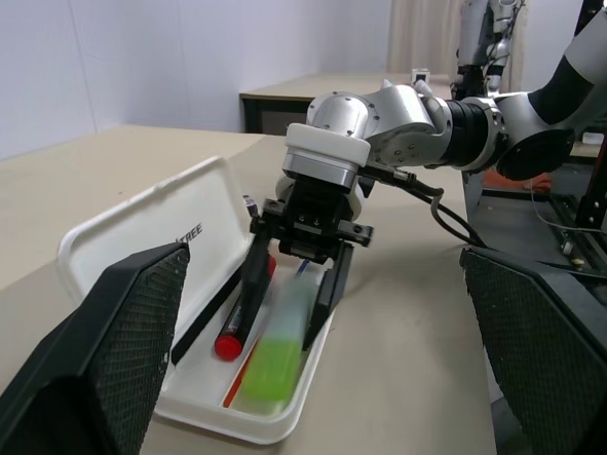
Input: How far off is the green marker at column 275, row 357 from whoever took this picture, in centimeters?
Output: 24.5 centimeters
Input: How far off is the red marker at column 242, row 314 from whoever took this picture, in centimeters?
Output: 27.1 centimeters
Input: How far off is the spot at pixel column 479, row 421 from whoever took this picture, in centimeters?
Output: 22.3 centimeters
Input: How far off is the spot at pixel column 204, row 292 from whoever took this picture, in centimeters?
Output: 30.0 centimeters
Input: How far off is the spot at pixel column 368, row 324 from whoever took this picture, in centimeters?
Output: 29.4 centimeters
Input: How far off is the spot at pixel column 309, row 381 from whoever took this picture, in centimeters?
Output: 23.0 centimeters
